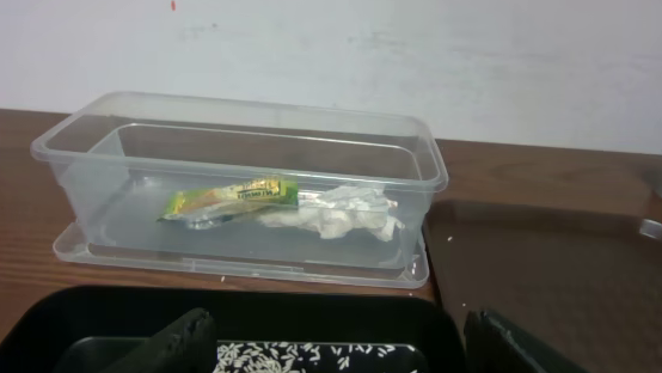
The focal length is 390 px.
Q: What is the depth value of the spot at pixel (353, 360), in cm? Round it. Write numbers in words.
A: twenty-seven centimetres
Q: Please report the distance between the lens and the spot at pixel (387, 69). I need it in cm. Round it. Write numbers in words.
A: fifty-seven centimetres
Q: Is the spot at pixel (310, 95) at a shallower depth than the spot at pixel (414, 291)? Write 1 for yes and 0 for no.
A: 0
